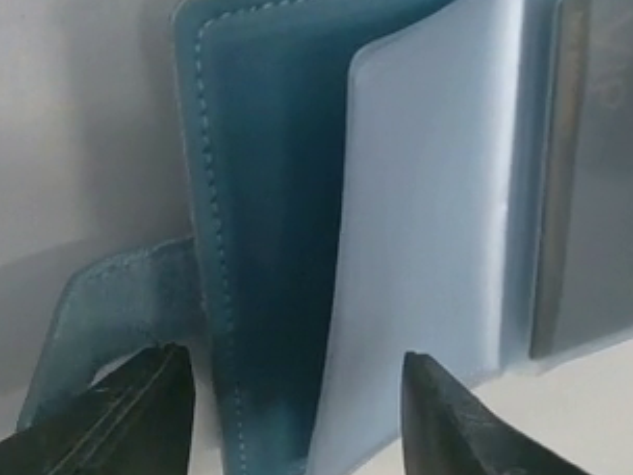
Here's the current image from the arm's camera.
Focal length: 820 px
[request] Where along the depth axis is point column 561, row 315, counting from the camera (centimeters)?
[reply] 19.3 centimeters
[request] How far into the scene is point column 527, row 88, counting from the camera (centimeters)?
[reply] 16.1 centimeters
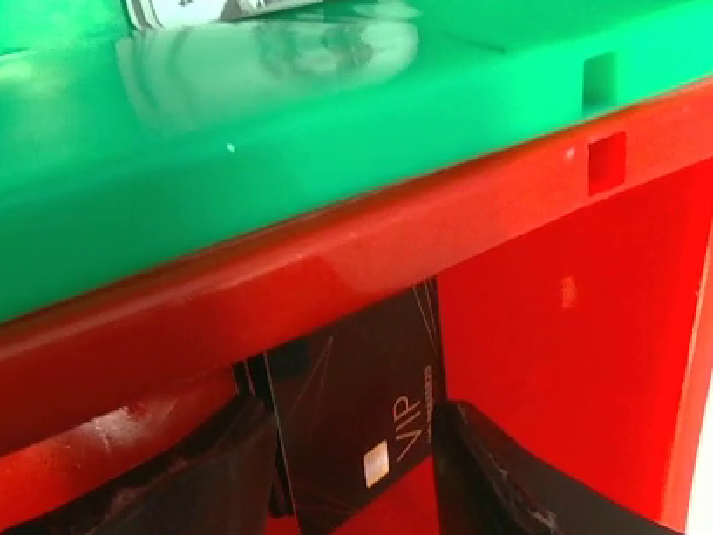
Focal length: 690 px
[request] Where along the depth axis is point column 377, row 7, counting from the camera (centimeters)?
[reply] 12.0 centimeters
[request] How far into the scene is point column 630, row 241, counting from the camera (centimeters)?
[reply] 11.6 centimeters
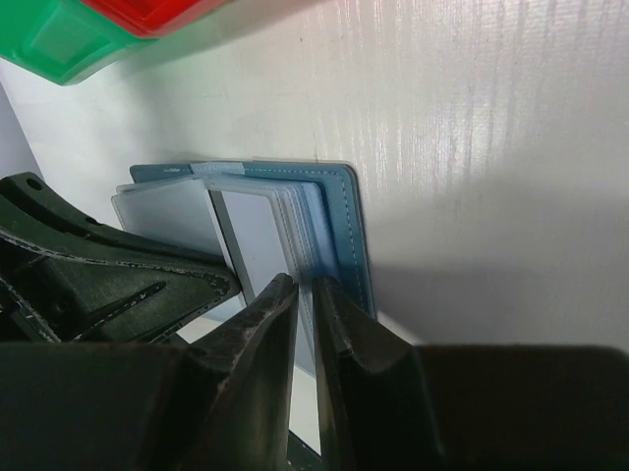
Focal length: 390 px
[request] Where along the depth axis is point column 319, row 215, counting from the camera (centimeters)?
[reply] 14.2 centimeters
[request] How far into the scene is point column 277, row 120, counting from the camera (centimeters)?
[reply] 14.4 centimeters
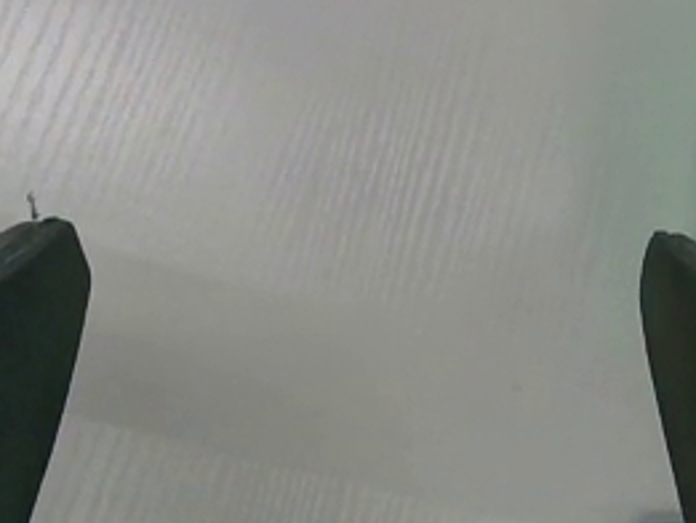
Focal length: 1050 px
[request] Where along the depth axis is point column 324, row 494, counting from the camera (centimeters)?
[reply] 33.3 centimeters
[request] How far into the scene is point column 529, row 353, counting from the camera (centimeters)?
[reply] 35.3 centimeters
